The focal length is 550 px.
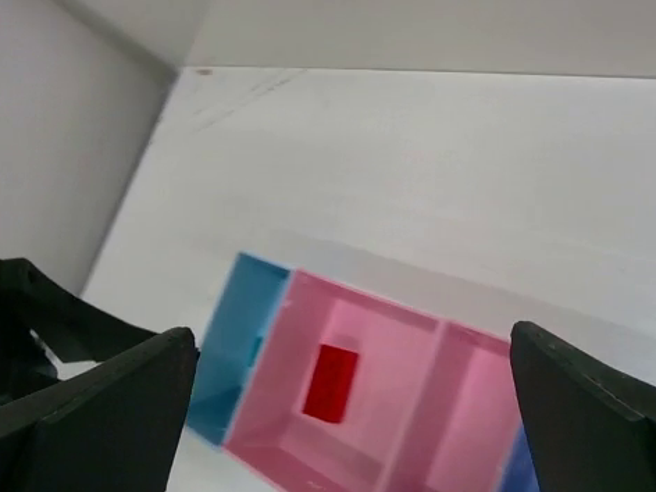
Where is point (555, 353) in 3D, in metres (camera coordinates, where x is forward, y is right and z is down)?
(0.112, 0.048, 0.023)

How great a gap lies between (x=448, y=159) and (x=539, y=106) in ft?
0.306

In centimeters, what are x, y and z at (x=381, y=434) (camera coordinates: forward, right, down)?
(45.7, 4.5, 15.9)

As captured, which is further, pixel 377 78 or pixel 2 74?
pixel 2 74

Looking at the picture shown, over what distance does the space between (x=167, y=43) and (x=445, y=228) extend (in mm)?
492

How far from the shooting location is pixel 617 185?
0.415 m

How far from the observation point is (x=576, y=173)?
43.8cm

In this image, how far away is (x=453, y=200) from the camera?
0.495 m

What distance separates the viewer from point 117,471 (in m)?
0.105

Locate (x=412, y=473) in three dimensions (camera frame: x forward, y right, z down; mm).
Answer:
(399, 62, 169)

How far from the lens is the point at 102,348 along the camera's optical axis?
0.358 metres

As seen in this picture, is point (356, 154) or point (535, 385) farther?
point (356, 154)

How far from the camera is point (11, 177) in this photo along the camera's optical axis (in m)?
0.775

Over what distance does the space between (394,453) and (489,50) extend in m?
0.349

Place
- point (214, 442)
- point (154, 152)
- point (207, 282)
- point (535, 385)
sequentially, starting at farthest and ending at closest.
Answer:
point (154, 152)
point (207, 282)
point (214, 442)
point (535, 385)

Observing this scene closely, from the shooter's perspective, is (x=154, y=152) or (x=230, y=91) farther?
(x=154, y=152)

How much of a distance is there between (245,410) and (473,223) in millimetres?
255

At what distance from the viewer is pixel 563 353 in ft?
0.360

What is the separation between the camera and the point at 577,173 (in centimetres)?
43.7

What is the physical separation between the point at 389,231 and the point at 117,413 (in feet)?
1.421

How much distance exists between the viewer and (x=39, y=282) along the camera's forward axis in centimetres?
31.8

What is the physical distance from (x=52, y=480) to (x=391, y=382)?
0.403 meters

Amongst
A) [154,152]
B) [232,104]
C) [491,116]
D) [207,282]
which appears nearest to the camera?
[491,116]
